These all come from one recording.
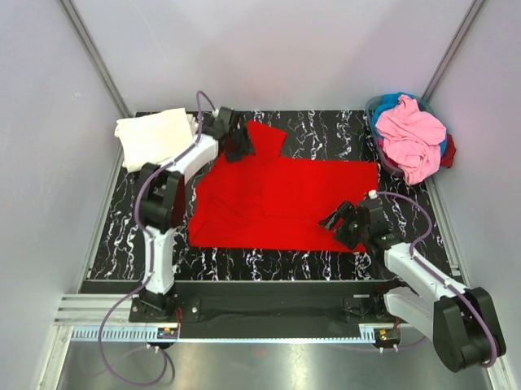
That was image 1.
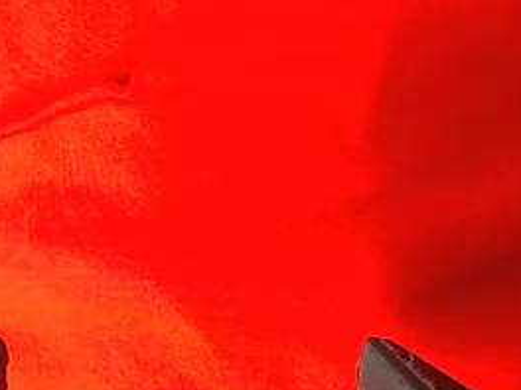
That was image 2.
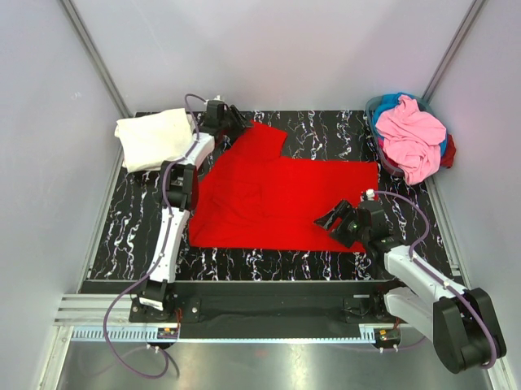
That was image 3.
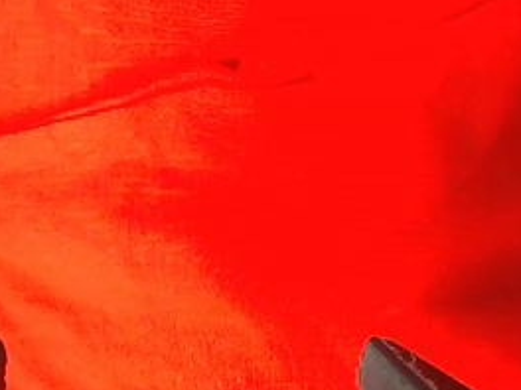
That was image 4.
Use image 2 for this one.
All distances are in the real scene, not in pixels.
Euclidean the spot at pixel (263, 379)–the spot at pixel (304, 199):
1.9 inches
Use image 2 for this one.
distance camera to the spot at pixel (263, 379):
7.3 inches
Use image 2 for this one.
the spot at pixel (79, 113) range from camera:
7.8 inches
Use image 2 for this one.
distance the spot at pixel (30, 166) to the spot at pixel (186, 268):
2.3 inches
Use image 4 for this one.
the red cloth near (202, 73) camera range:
7.5 inches
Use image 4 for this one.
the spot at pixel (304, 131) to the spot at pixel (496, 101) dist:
1.7 inches
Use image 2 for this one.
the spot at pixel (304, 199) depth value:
6.6 inches
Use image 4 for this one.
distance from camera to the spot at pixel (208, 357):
8.4 inches
